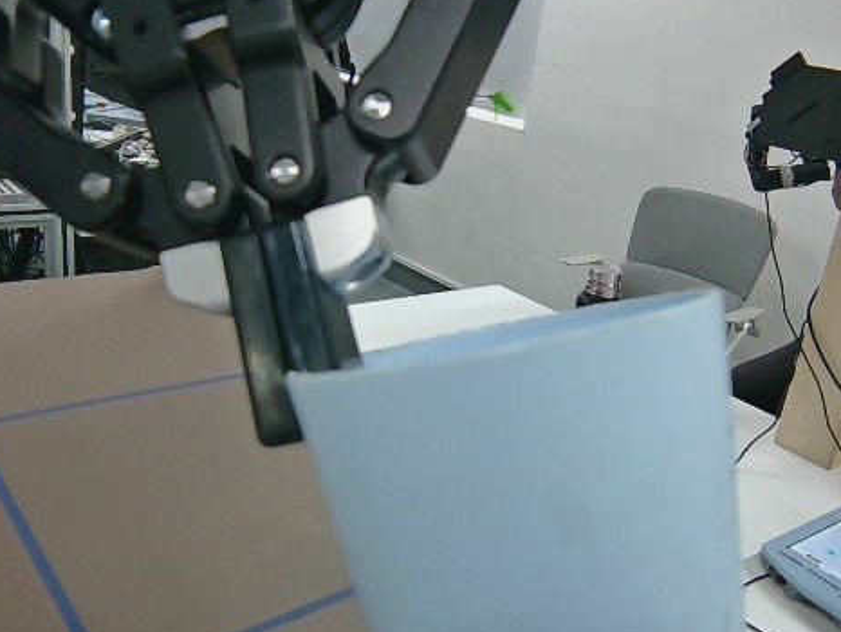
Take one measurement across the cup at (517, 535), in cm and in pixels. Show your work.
Real span: about 9.2 cm
Edge pixels: (343, 547), (739, 521)
Apparent span = sqrt((739 - 343)^2 + (547 - 521)^2) = 397 px
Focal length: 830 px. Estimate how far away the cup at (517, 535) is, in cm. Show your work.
Distance = focal length * real span / apparent span = 830 * 9.2 / 397 = 19.2 cm
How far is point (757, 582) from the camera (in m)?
0.942
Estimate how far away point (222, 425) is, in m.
0.896
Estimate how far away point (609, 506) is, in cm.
18.0
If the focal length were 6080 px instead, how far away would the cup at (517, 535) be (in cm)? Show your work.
Distance = focal length * real span / apparent span = 6080 * 9.2 / 397 = 140.9 cm
